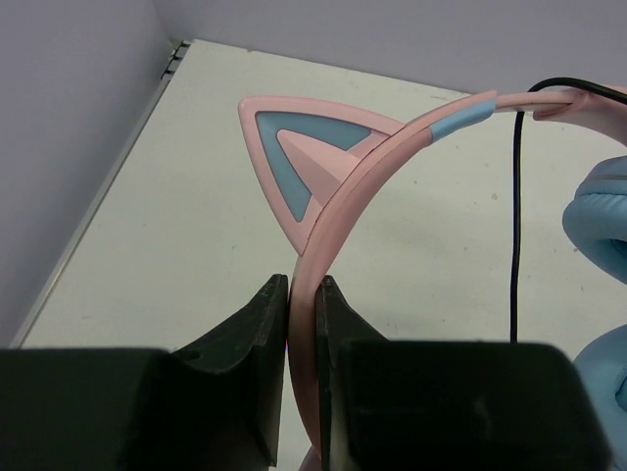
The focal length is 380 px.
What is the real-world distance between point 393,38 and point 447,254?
29.0 cm

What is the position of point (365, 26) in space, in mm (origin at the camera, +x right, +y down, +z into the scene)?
(65, -276, 492)

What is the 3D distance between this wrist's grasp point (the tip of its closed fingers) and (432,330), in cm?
29.2

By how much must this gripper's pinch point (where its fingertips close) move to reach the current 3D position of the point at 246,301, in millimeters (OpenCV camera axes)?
(-69, 49, 264)

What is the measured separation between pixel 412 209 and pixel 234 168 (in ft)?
0.742

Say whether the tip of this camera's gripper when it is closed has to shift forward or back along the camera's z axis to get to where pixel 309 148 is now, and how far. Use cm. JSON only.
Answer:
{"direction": "back", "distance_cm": 2.5}

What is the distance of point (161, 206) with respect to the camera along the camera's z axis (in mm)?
460

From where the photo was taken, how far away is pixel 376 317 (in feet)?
1.331

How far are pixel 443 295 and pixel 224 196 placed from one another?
27.8 cm

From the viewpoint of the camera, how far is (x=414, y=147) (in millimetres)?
125

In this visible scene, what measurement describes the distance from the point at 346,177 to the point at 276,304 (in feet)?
0.154

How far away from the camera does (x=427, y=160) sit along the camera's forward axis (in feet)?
1.596

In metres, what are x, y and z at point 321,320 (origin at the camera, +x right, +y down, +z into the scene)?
(0.001, 0.020, 0.098)

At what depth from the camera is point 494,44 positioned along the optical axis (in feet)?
1.532

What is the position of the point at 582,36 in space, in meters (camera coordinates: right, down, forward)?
(0.304, -0.233, 0.432)

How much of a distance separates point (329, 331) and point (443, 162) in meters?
0.443

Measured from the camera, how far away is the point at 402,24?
0.475 m

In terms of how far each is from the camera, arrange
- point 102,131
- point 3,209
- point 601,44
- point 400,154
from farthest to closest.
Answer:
point 102,131 > point 601,44 > point 3,209 > point 400,154

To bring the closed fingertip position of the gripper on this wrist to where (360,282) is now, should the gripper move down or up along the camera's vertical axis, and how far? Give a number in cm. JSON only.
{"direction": "down", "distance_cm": 2.9}

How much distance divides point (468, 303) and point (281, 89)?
0.373 metres

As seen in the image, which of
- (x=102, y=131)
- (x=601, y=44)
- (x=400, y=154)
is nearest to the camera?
(x=400, y=154)

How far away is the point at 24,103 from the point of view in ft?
1.268

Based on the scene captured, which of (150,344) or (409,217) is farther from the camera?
(409,217)

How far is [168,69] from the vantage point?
571 millimetres

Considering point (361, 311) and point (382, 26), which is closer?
point (361, 311)

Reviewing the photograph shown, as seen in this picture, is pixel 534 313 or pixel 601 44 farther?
pixel 601 44

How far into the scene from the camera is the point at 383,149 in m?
0.123
